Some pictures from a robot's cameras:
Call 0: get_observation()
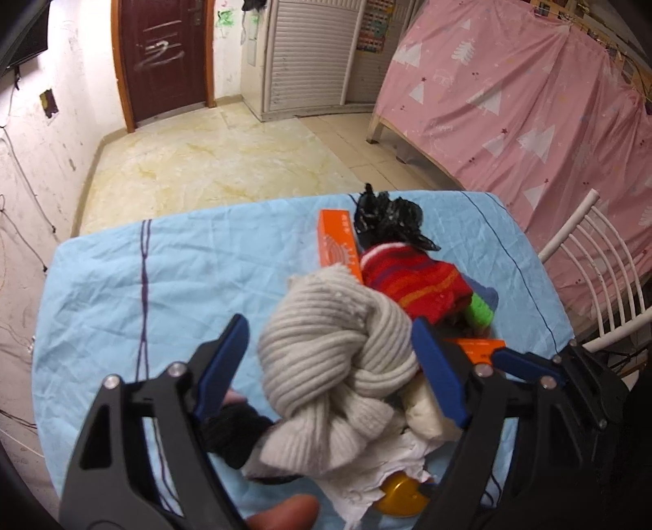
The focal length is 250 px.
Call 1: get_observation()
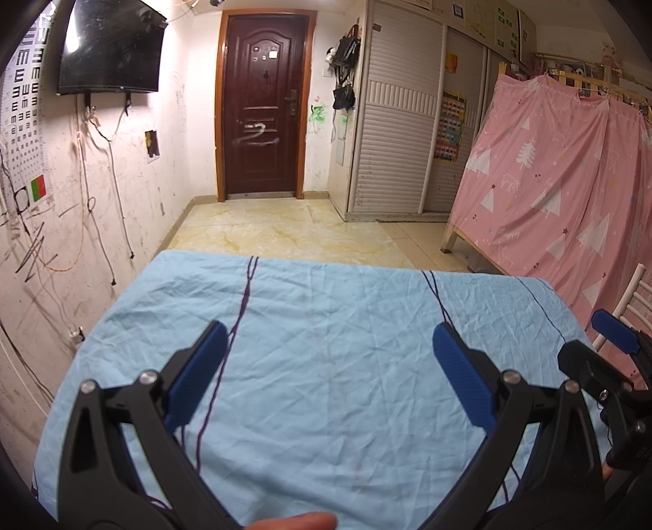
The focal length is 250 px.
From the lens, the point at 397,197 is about 220.1cm away.
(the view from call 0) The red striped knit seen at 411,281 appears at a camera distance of 14.5cm.
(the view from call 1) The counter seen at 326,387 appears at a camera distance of 16.3cm.
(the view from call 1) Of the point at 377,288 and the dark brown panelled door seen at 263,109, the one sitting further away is the dark brown panelled door seen at 263,109.
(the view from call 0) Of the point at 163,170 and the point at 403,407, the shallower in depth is the point at 403,407.
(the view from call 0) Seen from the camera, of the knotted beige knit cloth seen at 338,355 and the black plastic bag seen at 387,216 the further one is the black plastic bag.
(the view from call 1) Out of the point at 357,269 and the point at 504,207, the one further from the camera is the point at 504,207.
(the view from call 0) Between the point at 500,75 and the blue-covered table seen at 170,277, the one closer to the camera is the blue-covered table seen at 170,277.
